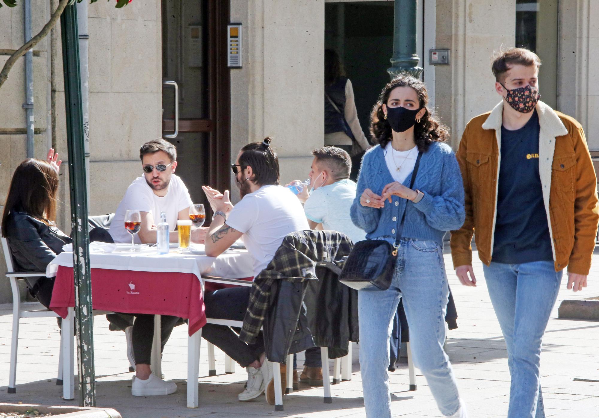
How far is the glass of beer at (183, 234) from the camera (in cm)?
1146.1
